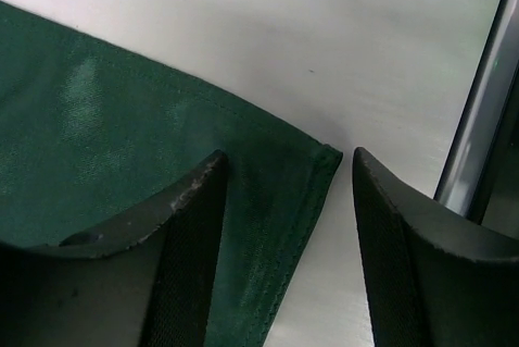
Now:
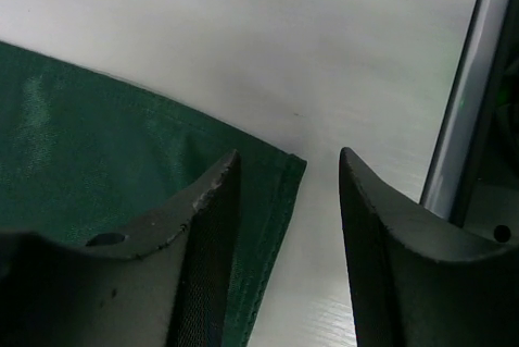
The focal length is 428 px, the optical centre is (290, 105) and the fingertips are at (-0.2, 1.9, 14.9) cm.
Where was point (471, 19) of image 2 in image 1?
out of view
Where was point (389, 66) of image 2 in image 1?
[416, 22]
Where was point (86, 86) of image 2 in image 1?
[117, 64]
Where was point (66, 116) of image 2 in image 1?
[95, 93]
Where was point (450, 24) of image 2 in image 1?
out of view
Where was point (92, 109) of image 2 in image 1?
[119, 85]
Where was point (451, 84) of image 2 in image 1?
[485, 41]
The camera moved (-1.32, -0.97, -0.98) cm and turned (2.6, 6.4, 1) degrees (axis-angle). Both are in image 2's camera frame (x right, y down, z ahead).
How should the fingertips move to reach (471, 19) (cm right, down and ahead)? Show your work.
Same point in image 1: out of view, so can't triangulate
Depth by eye: about 17.6 cm
Right of the camera = (x - centre x) * depth / focal length = (471 - 290) * 17.6 / 428 = 7.4 cm
Down from the camera = (y - centre y) * depth / focal length = (19 - 105) * 17.6 / 428 = -3.5 cm
From the fingertips = (right, down, depth) - fingertips = (7.4, -3.5, 17.6) - (-0.2, 1.9, 14.9) = (7.6, -5.4, 2.7) cm
Between the fingers? no
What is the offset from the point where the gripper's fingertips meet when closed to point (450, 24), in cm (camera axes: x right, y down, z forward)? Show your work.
Same point in image 1: out of view, so can't triangulate
Depth by eye: about 17.4 cm
Right of the camera = (x - centre x) * depth / focal length = (450 - 290) * 17.4 / 428 = 6.5 cm
Down from the camera = (y - centre y) * depth / focal length = (24 - 105) * 17.4 / 428 = -3.3 cm
From the fingertips = (right, down, depth) - fingertips = (6.5, -3.3, 17.4) - (-0.2, 1.9, 14.9) = (6.7, -5.2, 2.5) cm
Between the fingers? no
